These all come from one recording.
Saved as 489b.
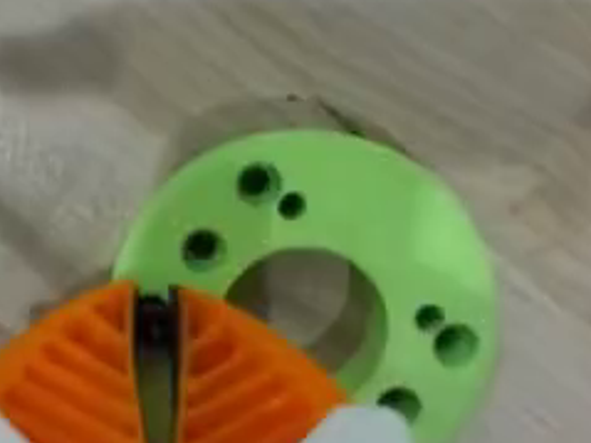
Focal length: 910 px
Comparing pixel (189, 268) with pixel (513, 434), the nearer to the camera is pixel (189, 268).
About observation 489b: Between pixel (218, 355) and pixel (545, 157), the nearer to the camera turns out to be pixel (218, 355).
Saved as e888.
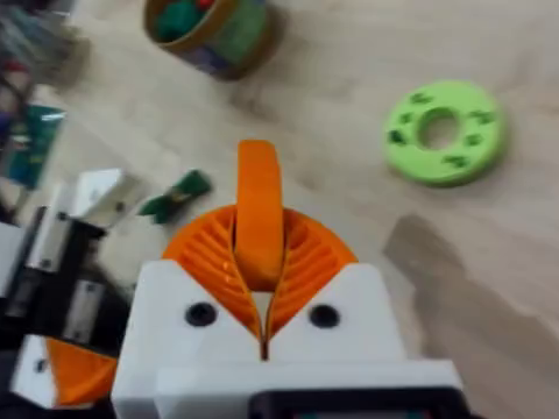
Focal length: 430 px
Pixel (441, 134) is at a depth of 36.4 cm.
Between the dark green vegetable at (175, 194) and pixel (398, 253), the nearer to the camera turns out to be pixel (398, 253).
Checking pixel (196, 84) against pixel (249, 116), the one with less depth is pixel (249, 116).
